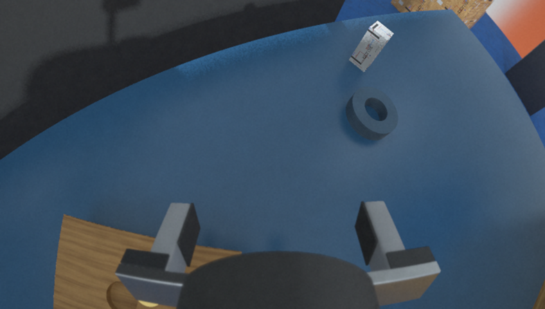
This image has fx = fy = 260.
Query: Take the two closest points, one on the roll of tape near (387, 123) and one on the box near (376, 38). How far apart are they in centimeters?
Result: 4.0
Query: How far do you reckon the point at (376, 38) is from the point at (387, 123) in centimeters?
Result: 10.6
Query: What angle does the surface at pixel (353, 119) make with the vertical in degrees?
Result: 0
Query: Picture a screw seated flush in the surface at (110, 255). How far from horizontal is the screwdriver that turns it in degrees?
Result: 90
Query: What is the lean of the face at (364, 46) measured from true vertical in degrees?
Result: 0
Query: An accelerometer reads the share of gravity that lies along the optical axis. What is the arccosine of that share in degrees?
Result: 23
